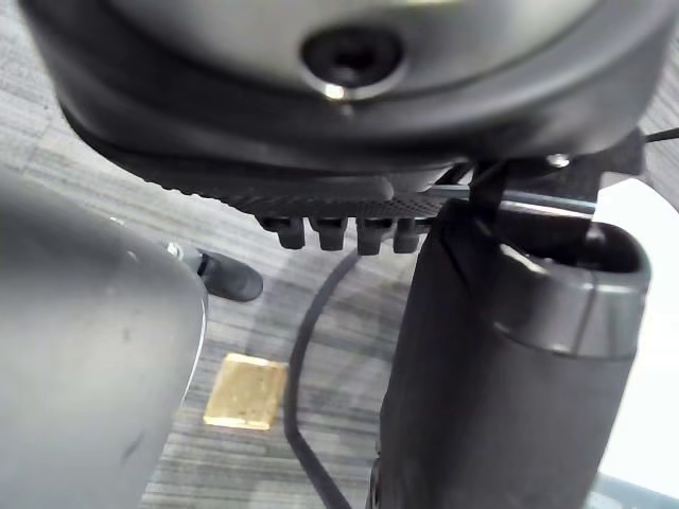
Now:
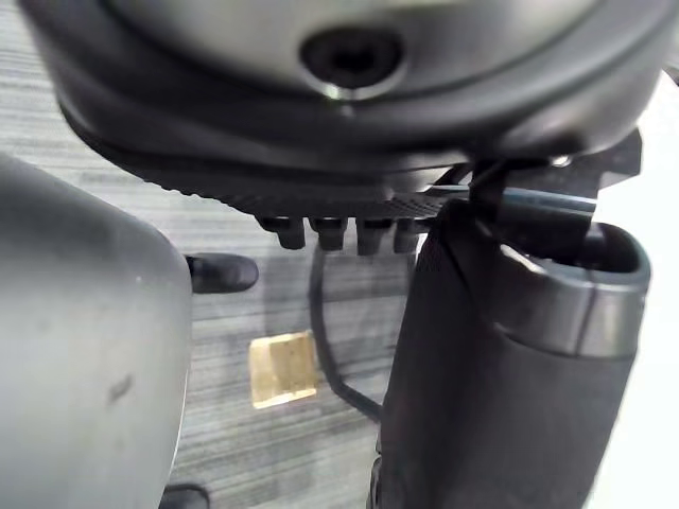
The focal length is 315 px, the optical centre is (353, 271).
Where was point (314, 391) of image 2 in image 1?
[267, 427]
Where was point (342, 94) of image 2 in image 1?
moved
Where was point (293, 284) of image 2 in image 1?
[289, 312]
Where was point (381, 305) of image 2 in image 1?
[364, 364]
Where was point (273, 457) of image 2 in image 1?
[200, 480]
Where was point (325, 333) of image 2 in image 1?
[300, 372]
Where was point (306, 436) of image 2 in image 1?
[241, 470]
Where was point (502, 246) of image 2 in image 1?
on the gripper
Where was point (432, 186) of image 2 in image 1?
on the gripper
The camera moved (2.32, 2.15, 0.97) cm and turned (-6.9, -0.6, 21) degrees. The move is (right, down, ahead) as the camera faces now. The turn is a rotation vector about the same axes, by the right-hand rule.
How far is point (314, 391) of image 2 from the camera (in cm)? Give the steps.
Same point in image 1: (267, 427)
Lens distortion: small
With the camera's turn undone = (267, 427) rotated by (6.9, 0.6, -21) degrees = (326, 401)
Disparity in x = 326 − 314 = 12 px
Pixels from centre = 326 − 353 = -27 px
Depth = (focal length × move right − pixels from centre × move ahead) ÷ disparity = (315 × 2.32 − (-27) × 0.97) ÷ 12 = (730.8 − (-26.19)) ÷ 12 = 756.99 ÷ 12 = 63.1 cm
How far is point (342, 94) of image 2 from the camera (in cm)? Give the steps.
Same point in image 1: it moved, so can't triangulate
Depth by eye ≈ 5.0 cm
